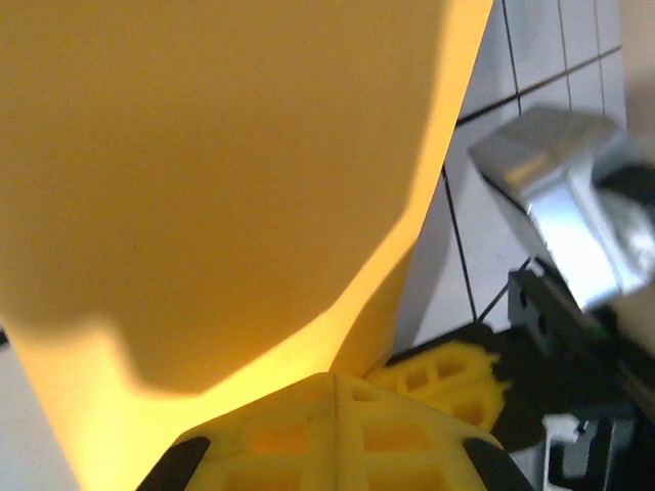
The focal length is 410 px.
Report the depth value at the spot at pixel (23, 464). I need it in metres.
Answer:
Approx. 0.082 m
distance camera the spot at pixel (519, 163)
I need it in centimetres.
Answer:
Approx. 8.9 cm
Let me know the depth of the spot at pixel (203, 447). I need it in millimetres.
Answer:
Approx. 62 mm
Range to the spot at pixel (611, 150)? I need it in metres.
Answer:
Approx. 0.077 m
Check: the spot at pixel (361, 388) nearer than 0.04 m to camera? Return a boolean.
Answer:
False
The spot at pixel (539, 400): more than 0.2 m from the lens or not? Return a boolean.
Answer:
False
